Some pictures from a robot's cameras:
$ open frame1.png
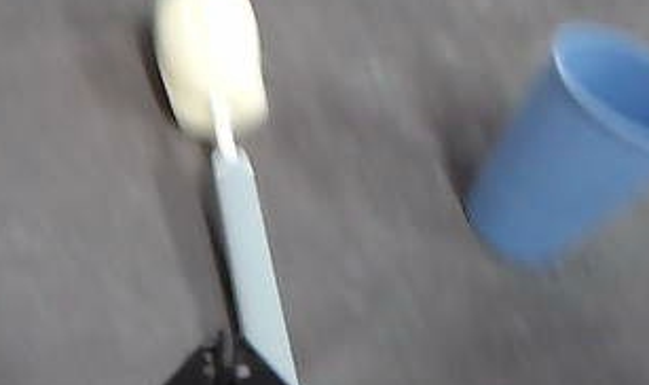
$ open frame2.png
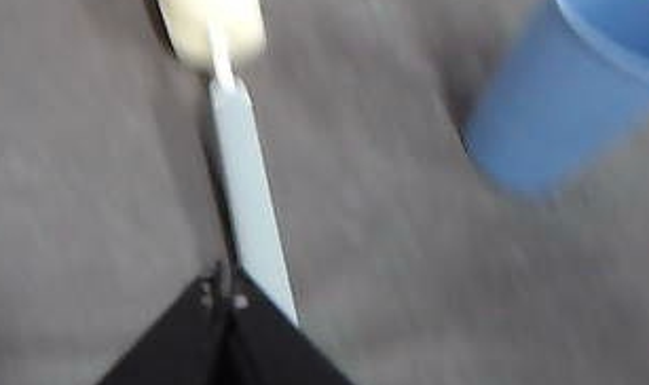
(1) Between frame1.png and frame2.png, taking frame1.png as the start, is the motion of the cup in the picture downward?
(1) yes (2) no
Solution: 2
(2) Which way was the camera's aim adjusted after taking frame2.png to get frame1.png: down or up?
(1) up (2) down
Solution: 1
